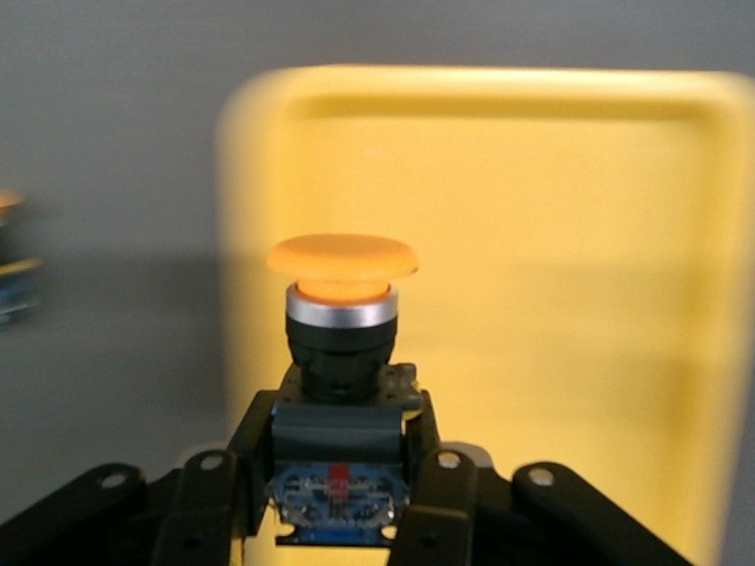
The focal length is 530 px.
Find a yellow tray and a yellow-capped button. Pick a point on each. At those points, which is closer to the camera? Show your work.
Yellow tray: at (584, 212), depth ≈ 29.9 cm
Yellow-capped button: at (342, 270), depth ≈ 12.8 cm
Compare the depths: 12.8 < 29.9
Closer to the camera: yellow-capped button
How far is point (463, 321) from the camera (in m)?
0.312
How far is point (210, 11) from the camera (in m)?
0.283
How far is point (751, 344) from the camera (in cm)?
31.6
